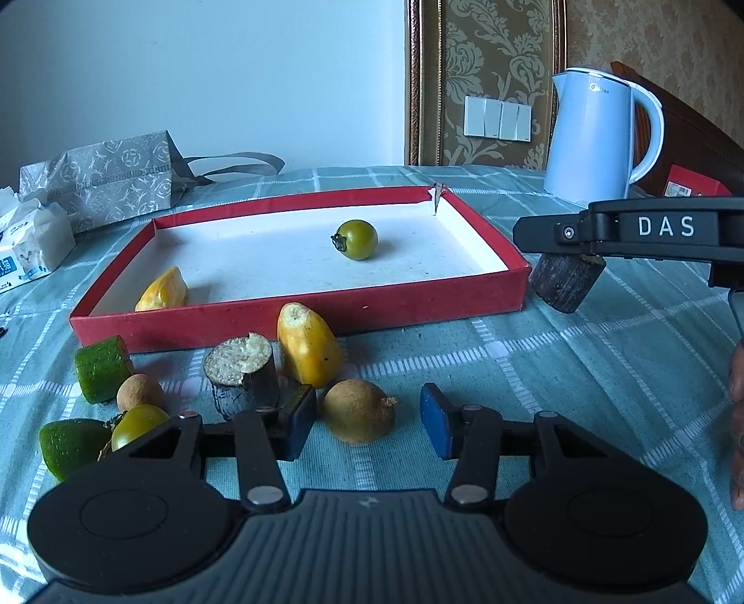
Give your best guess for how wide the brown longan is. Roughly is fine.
32 mm.
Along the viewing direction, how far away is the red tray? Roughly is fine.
203 mm.
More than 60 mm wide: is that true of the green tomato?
No.
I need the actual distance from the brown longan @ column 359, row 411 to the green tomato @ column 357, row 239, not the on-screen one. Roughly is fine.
165 mm.
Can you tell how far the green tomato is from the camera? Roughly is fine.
273 mm.
